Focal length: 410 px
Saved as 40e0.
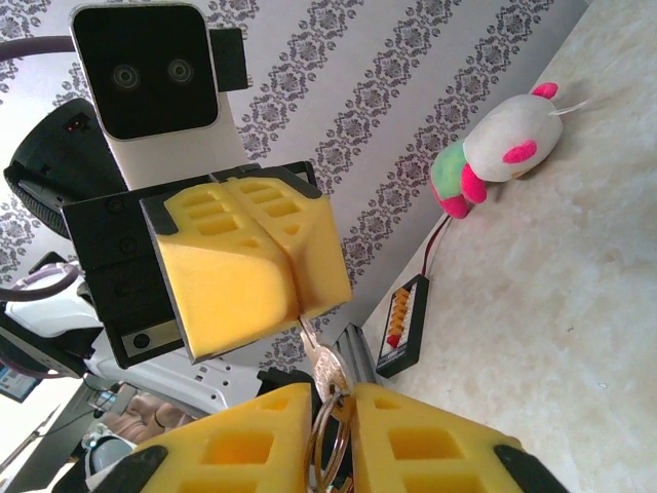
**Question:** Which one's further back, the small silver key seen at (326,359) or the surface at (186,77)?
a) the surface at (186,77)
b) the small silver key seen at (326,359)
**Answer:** a

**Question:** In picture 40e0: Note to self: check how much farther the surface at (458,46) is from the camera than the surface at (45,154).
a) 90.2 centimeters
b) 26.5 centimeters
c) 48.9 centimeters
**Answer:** c

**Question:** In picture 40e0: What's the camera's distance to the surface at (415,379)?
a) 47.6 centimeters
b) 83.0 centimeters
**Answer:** a

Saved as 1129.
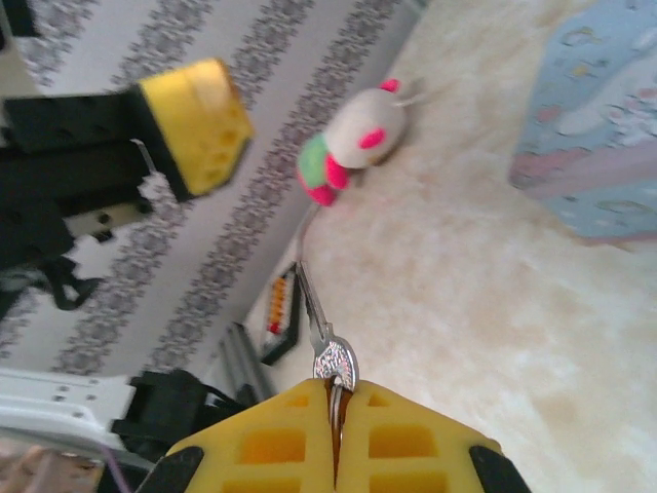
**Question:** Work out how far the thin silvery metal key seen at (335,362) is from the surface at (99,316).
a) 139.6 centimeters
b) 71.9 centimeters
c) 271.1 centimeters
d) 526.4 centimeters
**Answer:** b

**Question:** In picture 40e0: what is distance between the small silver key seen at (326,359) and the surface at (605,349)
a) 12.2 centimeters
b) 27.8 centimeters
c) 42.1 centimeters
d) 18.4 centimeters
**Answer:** b

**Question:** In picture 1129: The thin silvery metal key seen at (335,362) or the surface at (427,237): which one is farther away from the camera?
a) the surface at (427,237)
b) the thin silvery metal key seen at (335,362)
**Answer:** a

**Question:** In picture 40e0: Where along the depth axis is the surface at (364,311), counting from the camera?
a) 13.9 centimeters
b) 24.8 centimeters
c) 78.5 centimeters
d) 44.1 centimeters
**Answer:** c

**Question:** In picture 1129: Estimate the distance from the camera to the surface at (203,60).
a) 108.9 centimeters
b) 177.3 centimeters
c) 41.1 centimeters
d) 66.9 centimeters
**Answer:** d

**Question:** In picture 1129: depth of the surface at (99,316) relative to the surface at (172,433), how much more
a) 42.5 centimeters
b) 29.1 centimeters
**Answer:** b

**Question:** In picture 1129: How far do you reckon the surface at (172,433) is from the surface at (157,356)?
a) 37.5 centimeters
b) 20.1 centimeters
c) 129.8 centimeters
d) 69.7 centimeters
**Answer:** a

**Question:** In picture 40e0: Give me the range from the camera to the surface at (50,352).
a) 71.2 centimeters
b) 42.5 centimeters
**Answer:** b

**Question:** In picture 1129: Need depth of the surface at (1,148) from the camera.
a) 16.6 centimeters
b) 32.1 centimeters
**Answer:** a

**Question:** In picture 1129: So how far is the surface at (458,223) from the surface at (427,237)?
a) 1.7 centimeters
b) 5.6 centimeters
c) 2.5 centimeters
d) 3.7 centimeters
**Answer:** d

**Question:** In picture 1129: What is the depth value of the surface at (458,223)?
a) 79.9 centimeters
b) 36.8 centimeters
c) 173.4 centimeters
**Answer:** b

